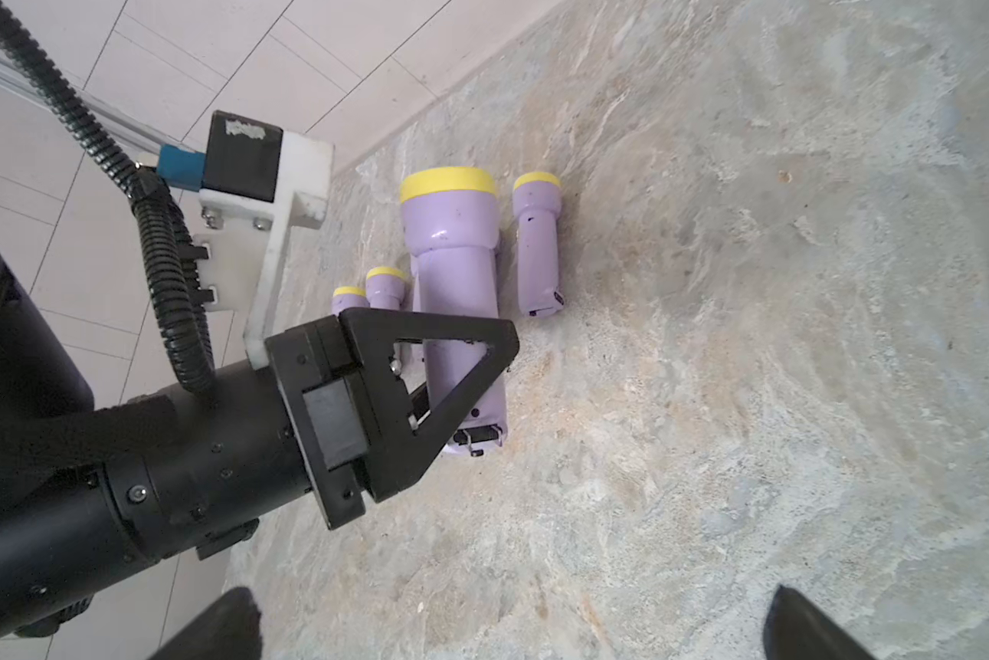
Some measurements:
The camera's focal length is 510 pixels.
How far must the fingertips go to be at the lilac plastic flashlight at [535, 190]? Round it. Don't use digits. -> forty centimetres
